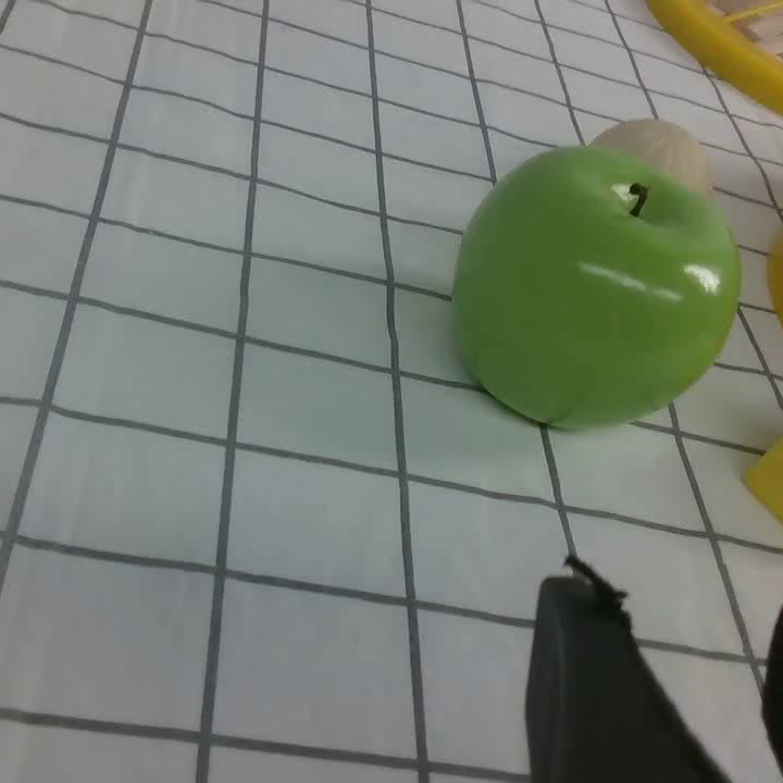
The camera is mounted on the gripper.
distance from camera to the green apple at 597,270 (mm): 255
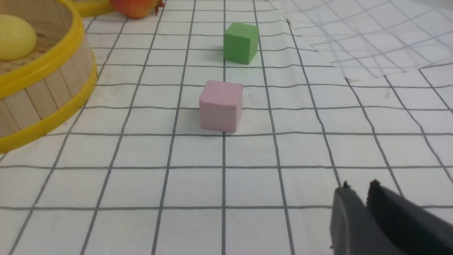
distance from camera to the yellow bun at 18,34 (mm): 337
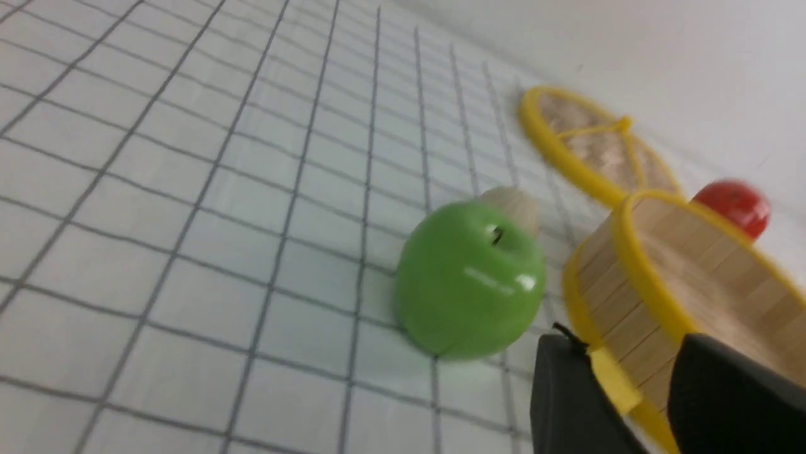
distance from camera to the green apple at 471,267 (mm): 273
